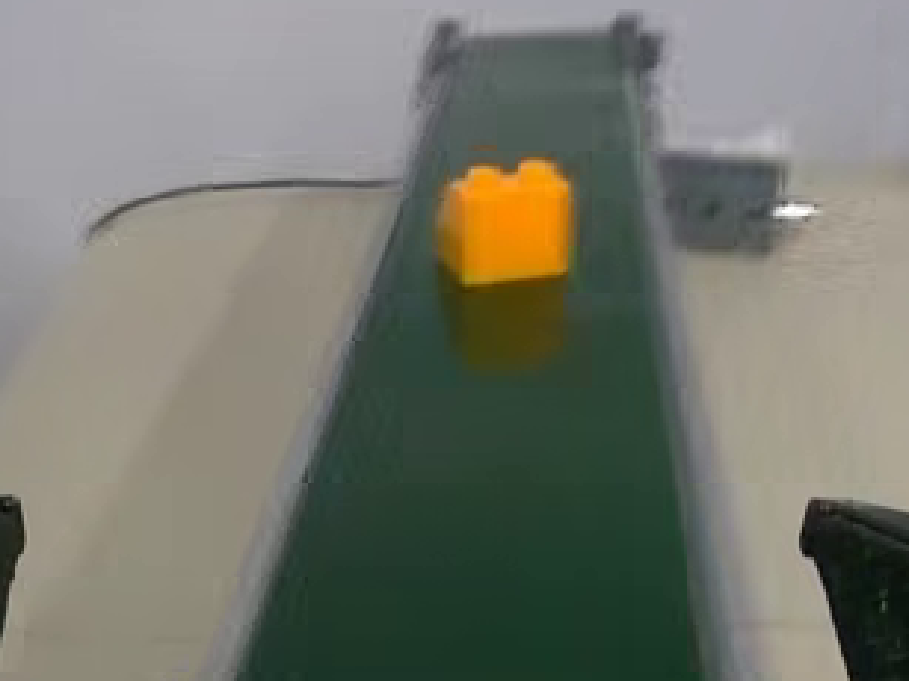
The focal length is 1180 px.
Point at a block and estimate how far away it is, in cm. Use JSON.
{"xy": [507, 226], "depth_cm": 33.1}
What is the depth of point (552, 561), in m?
0.219
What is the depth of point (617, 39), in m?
0.593
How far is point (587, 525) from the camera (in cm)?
22.8
